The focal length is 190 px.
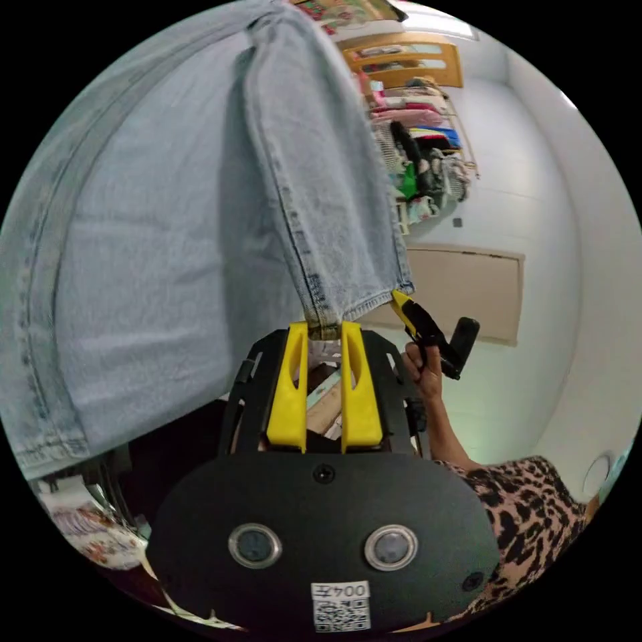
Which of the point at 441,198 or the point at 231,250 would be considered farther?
the point at 441,198

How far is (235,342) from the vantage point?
207 millimetres

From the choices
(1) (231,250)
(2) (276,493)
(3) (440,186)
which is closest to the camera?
(2) (276,493)

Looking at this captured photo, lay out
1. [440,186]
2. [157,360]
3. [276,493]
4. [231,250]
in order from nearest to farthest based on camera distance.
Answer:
[276,493], [157,360], [231,250], [440,186]

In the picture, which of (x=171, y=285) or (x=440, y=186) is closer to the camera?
(x=171, y=285)

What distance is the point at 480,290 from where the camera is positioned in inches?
65.92

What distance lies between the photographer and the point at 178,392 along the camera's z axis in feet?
0.483

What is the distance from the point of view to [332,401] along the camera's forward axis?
1.369 metres

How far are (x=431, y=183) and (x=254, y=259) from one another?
1.939m

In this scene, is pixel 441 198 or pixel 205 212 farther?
pixel 441 198

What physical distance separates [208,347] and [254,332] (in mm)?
65

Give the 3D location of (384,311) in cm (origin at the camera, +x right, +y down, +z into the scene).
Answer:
(71.6, -18.0, 215.6)

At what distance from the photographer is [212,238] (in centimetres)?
16.2

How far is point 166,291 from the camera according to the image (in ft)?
0.430

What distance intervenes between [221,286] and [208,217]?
0.075 meters

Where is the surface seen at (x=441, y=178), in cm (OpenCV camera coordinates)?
(108.6, -136.6, 121.2)

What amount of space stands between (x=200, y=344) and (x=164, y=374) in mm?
47

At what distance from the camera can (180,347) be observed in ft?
0.484

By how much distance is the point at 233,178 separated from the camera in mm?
162

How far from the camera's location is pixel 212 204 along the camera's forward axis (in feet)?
0.497

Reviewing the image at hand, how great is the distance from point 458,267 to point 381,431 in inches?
92.67

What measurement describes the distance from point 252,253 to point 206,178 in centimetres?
10.3

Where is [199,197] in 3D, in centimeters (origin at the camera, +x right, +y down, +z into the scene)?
(-12.4, -12.9, 13.7)
